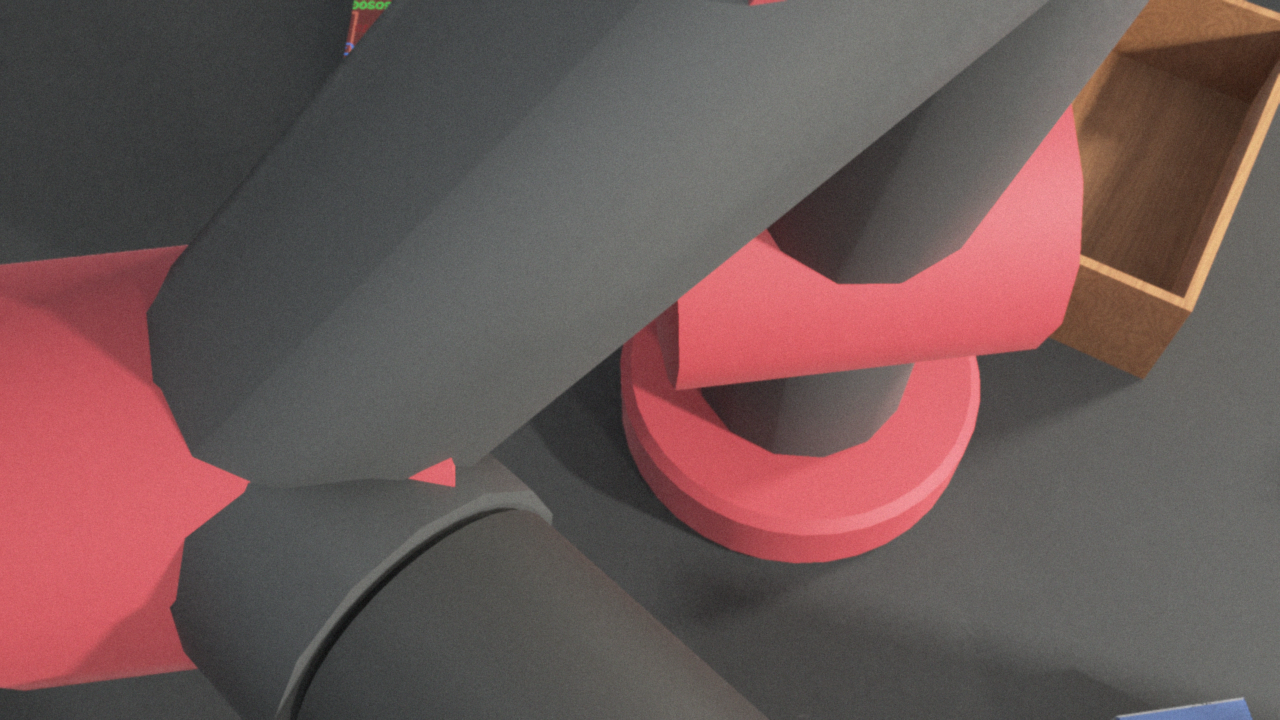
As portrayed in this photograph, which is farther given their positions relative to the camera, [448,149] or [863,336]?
[863,336]

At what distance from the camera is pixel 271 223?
0.236 metres

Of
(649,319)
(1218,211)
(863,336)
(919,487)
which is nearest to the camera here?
(649,319)

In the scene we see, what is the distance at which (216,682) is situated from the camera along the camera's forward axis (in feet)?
0.884

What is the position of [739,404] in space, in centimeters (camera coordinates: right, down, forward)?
(3.5, 1.6, 43.5)

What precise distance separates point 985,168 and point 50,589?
0.717 feet

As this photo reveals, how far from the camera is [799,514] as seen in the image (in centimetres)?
43.9

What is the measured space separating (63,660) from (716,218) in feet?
0.587

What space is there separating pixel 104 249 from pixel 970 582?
0.386 metres

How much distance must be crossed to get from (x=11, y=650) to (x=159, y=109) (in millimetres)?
368

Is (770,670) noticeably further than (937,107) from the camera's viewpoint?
Yes

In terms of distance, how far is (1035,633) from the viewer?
17.84 inches

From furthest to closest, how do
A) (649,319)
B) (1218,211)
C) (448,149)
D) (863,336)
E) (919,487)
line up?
(1218,211)
(919,487)
(863,336)
(649,319)
(448,149)

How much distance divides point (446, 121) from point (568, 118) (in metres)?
0.023

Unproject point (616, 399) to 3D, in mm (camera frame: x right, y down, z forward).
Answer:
(-9, 16, 502)

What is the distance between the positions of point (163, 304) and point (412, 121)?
0.280 feet

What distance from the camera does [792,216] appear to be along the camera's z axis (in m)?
0.312

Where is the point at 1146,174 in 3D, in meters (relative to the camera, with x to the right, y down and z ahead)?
(0.226, -0.083, 0.555)

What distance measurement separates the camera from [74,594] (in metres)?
0.261

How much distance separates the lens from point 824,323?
0.349 m

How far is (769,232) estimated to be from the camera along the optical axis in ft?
1.090

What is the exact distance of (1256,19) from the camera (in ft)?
1.773
